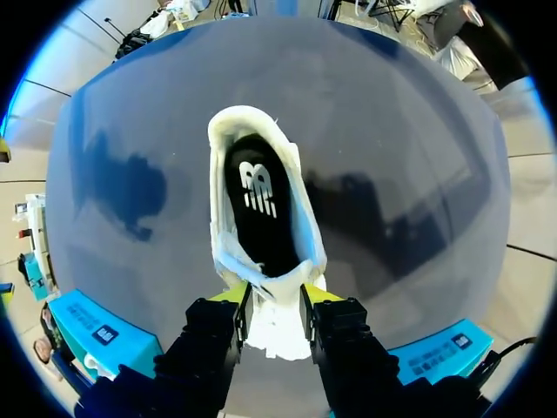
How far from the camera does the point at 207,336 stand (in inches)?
2.48

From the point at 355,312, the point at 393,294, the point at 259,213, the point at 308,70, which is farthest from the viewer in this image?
the point at 393,294

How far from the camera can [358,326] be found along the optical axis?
6.8cm

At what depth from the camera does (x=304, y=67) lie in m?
0.208

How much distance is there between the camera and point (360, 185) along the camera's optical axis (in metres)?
0.220

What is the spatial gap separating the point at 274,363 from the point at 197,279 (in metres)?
0.201

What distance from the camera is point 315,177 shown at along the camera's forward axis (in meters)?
0.221

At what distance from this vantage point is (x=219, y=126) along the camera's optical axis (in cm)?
10.7

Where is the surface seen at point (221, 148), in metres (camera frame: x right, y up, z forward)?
(-0.043, 0.050, 0.131)

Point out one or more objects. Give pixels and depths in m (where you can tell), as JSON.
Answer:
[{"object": "black insole", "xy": [256, 187], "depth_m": 0.181}, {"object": "white tongue", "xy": [277, 318]}, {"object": "shoe", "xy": [261, 209], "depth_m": 0.186}]

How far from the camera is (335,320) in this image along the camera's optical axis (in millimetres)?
76

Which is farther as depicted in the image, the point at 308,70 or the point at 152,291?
the point at 152,291

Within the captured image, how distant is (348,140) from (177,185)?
23.9 cm

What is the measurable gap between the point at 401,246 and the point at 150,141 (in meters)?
0.415

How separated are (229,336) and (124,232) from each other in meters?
0.294

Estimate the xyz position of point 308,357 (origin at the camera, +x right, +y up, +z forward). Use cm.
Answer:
(5.4, -24.5, 24.0)

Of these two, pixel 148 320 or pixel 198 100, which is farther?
pixel 148 320

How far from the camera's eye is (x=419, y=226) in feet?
0.724
